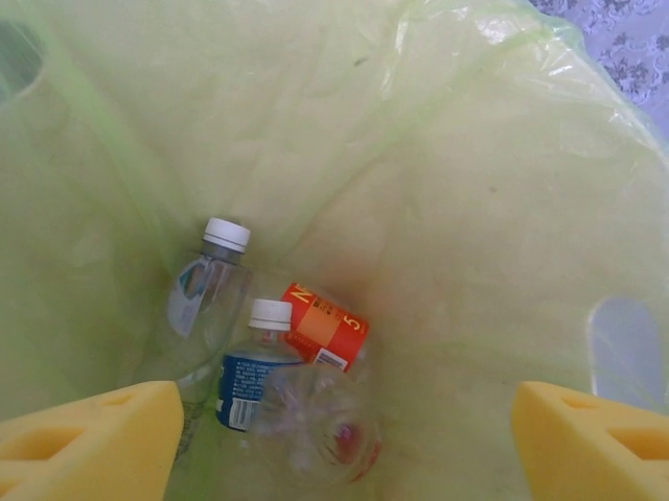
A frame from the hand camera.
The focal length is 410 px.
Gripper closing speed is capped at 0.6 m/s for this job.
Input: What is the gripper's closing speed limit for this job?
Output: 0.6 m/s
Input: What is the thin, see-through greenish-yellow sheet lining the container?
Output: A plastic bin bag
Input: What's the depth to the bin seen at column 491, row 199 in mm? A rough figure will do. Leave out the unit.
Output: 207
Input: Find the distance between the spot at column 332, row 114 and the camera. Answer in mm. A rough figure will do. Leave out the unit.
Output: 228
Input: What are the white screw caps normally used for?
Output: They seal bottles so the contents don't spill.
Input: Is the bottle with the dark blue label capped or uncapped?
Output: Capped
